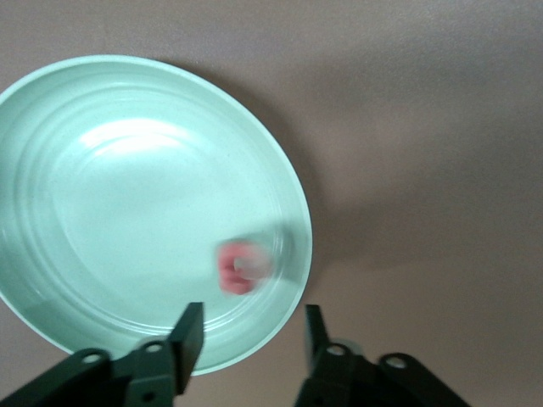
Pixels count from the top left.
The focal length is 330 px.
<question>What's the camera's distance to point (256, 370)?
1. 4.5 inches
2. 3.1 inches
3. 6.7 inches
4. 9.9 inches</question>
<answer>4</answer>
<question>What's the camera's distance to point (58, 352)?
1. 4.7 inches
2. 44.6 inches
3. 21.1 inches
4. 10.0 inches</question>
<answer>4</answer>
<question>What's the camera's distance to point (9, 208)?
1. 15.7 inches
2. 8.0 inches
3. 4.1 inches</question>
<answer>2</answer>
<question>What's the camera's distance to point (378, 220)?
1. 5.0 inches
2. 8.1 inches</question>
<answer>2</answer>
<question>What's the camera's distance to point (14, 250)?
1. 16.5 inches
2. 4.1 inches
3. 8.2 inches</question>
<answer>3</answer>
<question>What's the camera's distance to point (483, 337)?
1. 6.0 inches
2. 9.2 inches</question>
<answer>2</answer>
